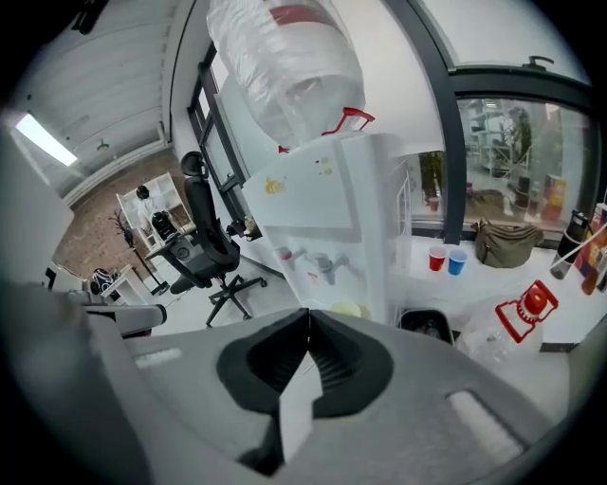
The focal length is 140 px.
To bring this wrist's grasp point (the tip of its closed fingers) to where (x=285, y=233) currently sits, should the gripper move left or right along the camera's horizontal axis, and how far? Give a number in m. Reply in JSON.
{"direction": "left", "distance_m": 0.042}

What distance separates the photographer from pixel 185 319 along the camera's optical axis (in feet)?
3.990

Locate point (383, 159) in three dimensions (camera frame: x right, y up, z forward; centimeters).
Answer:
(8.4, 8.8, 13.4)

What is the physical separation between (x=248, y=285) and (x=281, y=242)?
115.2 cm

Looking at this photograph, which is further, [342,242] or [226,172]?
[226,172]

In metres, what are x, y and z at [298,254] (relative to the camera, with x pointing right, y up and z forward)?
(-0.019, -0.033, 0.330)

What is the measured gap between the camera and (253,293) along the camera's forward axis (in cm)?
130.1

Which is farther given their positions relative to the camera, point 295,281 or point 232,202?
point 232,202

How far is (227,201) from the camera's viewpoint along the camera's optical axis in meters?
2.175

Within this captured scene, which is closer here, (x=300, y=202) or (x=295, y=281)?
(x=300, y=202)

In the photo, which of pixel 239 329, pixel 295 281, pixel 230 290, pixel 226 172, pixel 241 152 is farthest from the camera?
pixel 226 172

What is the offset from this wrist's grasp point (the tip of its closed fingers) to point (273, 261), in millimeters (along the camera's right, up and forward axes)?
(-294, -147, 1180)

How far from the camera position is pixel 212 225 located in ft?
2.991

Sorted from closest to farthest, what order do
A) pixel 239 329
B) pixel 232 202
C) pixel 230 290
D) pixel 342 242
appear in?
pixel 239 329 → pixel 342 242 → pixel 230 290 → pixel 232 202

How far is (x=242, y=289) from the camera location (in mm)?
1274

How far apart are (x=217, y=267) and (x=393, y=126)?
129.9cm

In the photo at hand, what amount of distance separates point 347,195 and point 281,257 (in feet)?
0.681

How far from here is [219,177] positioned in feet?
6.412

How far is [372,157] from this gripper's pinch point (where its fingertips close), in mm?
147

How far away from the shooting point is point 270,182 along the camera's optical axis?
0.721ft

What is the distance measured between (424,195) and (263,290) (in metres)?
1.411

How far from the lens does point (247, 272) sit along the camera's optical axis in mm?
1681

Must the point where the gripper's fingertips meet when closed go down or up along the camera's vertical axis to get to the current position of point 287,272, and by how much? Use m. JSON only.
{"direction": "down", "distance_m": 0.040}

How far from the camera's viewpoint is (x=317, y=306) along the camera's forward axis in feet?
1.402

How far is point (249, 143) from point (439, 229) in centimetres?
158.5

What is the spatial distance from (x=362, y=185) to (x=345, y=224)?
0.054 m

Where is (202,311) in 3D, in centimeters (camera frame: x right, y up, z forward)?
(-113.7, -77.9, 127.4)
